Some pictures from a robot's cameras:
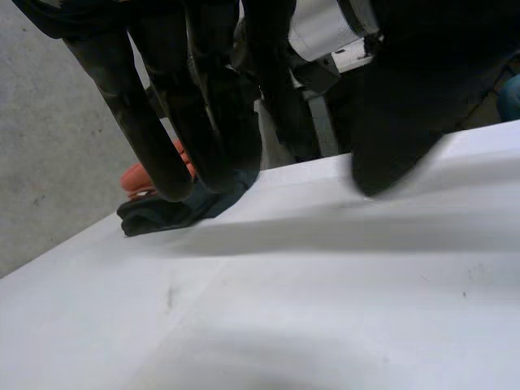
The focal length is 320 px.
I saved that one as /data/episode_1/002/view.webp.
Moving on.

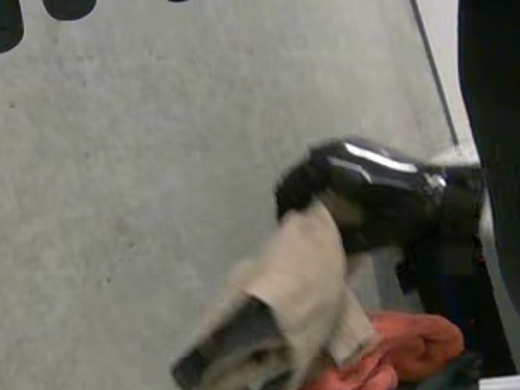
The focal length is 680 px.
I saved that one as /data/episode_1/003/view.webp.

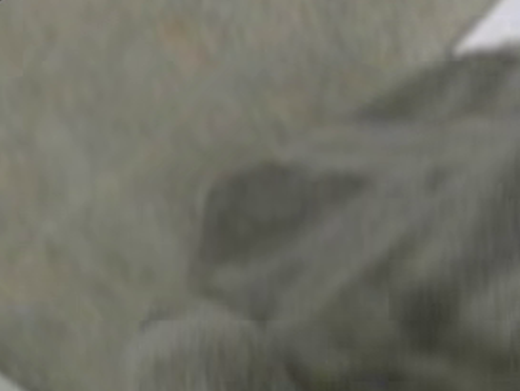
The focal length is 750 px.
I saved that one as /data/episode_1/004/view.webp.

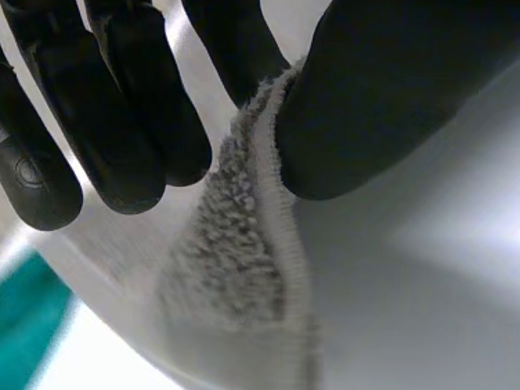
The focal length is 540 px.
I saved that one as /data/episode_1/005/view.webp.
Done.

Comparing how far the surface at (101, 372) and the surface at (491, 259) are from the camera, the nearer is the surface at (491, 259).
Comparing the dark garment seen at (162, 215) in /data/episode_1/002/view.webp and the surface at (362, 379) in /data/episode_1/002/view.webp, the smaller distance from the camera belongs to the surface at (362, 379) in /data/episode_1/002/view.webp.
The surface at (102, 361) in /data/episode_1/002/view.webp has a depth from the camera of 27 cm.
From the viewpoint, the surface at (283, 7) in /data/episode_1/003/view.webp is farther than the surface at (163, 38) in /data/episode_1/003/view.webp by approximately 47 cm.
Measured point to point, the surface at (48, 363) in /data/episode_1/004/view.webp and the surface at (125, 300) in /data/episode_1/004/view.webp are 7 cm apart.
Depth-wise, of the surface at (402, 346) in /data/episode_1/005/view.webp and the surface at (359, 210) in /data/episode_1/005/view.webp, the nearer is the surface at (402, 346) in /data/episode_1/005/view.webp.
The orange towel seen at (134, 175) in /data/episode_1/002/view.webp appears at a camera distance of 60 cm.
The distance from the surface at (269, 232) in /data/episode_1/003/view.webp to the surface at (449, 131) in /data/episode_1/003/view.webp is 162 cm.
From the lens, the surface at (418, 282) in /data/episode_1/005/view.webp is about 18 cm away.
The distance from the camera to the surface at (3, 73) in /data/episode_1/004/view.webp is 49 cm.
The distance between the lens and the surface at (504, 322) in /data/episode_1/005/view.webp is 16 cm.
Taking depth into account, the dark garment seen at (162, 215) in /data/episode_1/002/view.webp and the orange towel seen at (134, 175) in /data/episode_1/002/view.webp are 12 cm apart.
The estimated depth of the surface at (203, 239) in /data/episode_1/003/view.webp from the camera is 112 cm.
